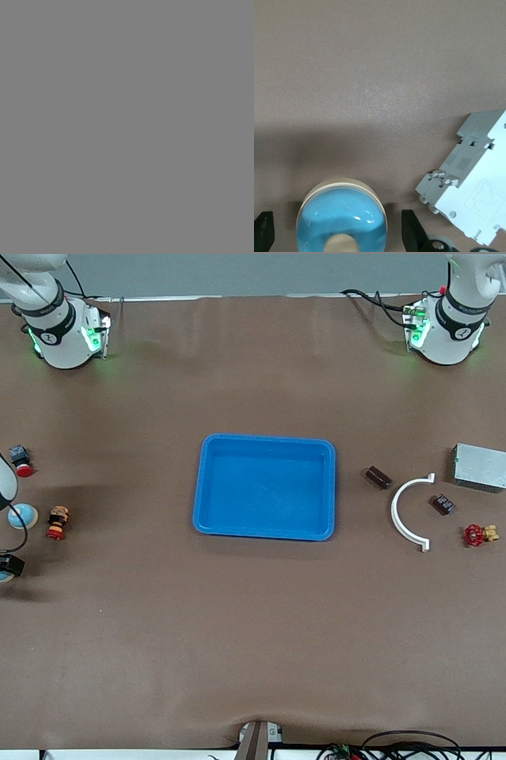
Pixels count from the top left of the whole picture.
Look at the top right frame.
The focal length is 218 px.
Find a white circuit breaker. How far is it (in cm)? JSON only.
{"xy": [485, 179], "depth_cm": 12.7}
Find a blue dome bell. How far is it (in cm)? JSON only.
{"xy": [342, 227], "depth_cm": 12.4}
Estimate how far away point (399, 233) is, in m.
0.161
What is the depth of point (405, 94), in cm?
15.7
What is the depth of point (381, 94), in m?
0.156
